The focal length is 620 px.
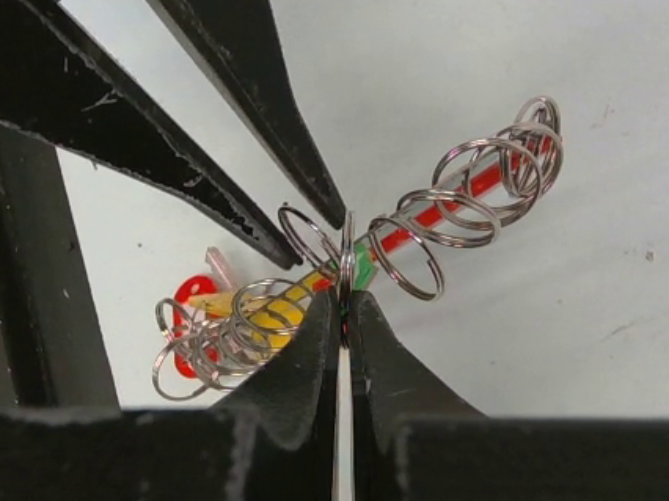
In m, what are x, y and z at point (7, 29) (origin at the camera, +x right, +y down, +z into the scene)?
(-0.044, -0.030, 0.083)

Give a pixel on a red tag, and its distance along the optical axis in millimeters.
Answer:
(195, 292), 282 millimeters

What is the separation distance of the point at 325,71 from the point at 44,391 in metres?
0.202

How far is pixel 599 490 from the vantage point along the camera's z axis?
32 mm

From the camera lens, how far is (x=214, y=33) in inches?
3.96

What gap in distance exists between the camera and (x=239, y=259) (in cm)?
28.6

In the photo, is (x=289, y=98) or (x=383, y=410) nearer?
(x=383, y=410)

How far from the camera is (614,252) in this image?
0.907ft

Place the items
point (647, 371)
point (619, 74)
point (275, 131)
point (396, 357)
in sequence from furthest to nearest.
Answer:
point (619, 74)
point (647, 371)
point (275, 131)
point (396, 357)

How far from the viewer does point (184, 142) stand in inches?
4.40

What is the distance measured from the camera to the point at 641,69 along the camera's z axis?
28.8cm

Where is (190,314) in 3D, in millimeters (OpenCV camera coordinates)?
(-64, 29, 278)

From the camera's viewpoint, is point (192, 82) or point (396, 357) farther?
point (192, 82)

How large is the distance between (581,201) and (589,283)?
3.8 cm

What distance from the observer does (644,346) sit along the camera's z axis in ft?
0.884

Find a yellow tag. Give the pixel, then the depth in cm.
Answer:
[266,308], 25.9 cm

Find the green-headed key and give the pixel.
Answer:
(363, 264)

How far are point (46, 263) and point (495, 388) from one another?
22.0 centimetres

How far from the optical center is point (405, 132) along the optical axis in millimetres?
290

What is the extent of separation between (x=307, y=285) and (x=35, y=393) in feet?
0.454
